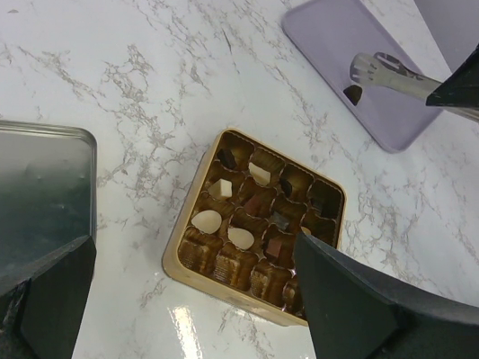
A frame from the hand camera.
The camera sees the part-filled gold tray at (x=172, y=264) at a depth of 36 cm.
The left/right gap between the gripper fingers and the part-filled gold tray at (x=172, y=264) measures 2 cm left.
